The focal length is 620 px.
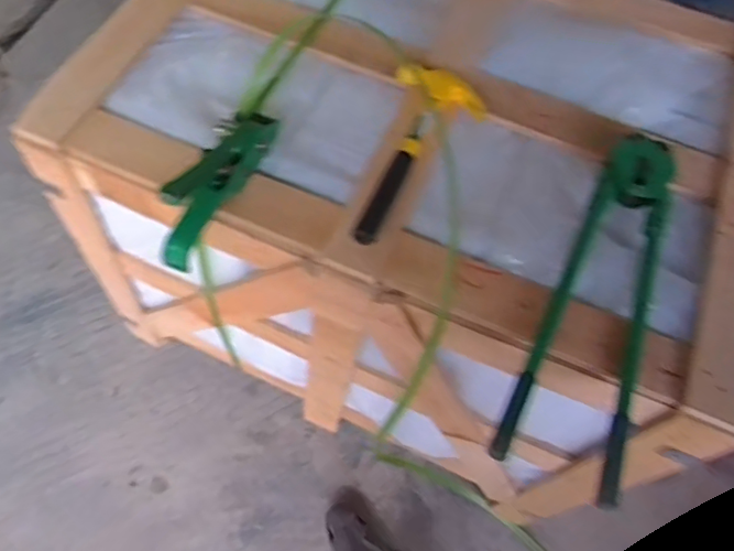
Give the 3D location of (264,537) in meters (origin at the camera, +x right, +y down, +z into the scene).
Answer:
(-0.235, 0.600, 1.403)

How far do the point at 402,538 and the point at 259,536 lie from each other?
1.131 ft

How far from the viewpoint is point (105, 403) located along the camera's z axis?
152.6 cm

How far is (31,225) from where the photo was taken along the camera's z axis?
5.554 ft

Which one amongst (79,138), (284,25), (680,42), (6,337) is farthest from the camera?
(6,337)

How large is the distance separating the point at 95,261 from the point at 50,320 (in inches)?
23.06

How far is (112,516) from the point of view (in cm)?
146.9

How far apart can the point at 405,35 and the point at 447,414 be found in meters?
0.66

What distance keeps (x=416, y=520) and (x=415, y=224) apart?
3.114 ft

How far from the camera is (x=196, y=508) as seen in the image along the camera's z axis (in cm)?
141.5

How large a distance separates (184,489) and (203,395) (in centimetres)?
23.0

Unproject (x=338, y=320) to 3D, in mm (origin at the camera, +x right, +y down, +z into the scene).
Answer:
(-43, 66, 917)

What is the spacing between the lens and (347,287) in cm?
82.0

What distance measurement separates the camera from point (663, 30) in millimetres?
1128

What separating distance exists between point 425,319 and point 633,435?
0.33m

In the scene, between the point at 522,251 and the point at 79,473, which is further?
the point at 79,473

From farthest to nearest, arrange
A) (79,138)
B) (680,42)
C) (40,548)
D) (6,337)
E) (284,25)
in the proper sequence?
(6,337) → (40,548) → (680,42) → (284,25) → (79,138)

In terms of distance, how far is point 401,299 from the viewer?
31.72 inches

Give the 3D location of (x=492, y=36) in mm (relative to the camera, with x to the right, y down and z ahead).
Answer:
(227, -433, 1135)

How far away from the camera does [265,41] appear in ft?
3.28

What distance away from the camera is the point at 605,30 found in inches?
44.72

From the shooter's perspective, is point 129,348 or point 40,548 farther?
point 129,348

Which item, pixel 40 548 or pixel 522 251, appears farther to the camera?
pixel 40 548
